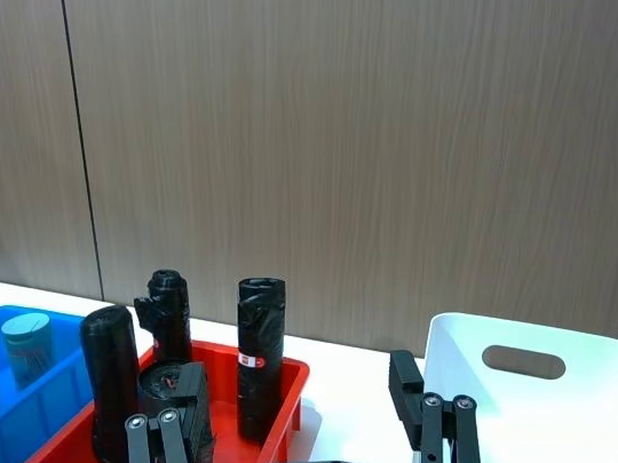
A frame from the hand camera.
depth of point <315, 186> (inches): 22.9
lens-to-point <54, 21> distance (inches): 23.7
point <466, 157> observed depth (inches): 20.4
